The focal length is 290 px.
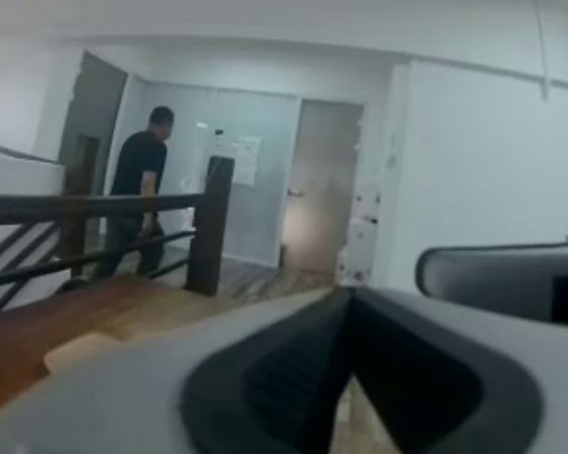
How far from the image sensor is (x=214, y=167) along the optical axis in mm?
2166

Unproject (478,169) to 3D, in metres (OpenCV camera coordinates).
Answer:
(1.357, -0.346, 1.769)

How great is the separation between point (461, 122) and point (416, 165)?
464 mm

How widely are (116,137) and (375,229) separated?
12.816 ft

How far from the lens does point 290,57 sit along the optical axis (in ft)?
12.430

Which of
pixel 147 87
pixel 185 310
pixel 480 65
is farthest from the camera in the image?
pixel 147 87

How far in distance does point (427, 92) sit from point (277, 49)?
4.076 feet

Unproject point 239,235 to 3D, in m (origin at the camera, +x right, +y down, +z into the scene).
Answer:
(-0.639, 0.136, 4.437)

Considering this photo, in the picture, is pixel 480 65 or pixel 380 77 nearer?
pixel 480 65

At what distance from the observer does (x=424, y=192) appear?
188.4cm

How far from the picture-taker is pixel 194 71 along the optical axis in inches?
161.97

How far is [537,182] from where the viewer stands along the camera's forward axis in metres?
1.680

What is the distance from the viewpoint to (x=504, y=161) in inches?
67.49

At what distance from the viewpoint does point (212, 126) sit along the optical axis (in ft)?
13.973

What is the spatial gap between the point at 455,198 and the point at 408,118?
663 millimetres

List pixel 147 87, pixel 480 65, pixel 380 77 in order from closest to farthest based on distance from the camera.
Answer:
pixel 480 65, pixel 380 77, pixel 147 87

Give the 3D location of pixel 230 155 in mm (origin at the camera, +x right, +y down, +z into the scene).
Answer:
(-807, -1017, 4275)

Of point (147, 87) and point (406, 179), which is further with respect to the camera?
point (147, 87)

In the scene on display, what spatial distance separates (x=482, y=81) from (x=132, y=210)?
2.344 m

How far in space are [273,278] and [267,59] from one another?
3076 millimetres

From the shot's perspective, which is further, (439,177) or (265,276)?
(265,276)

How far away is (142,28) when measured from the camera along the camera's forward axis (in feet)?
6.960

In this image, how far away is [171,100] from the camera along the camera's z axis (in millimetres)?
4331
